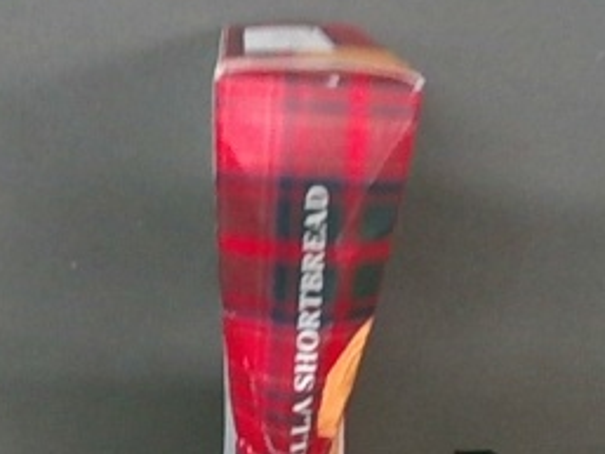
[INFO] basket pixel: not in frame
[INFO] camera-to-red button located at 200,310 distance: no red button visible
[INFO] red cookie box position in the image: 297,346
